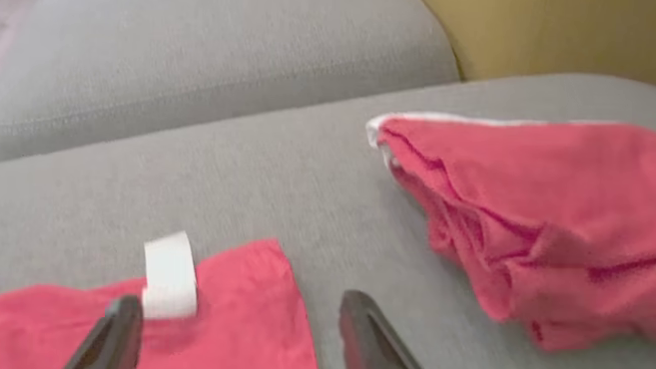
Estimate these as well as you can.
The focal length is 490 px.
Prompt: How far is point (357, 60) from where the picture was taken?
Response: Estimated at 0.545 meters.

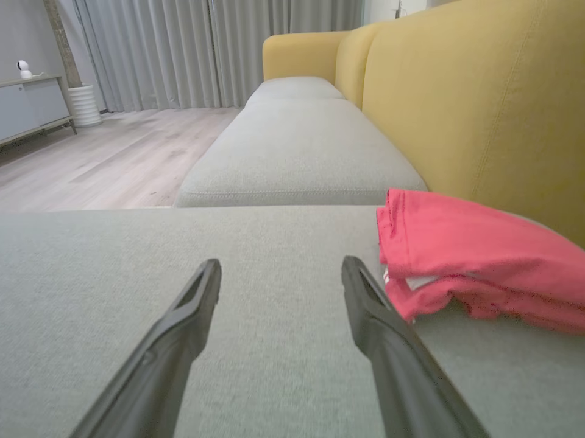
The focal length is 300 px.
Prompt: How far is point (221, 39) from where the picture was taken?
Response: Estimated at 3.316 meters.

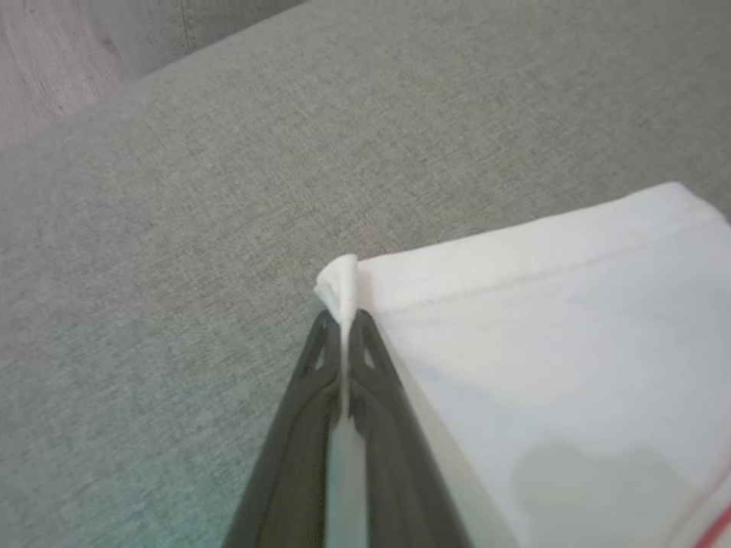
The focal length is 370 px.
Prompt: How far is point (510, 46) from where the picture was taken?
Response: Estimated at 0.147 meters.

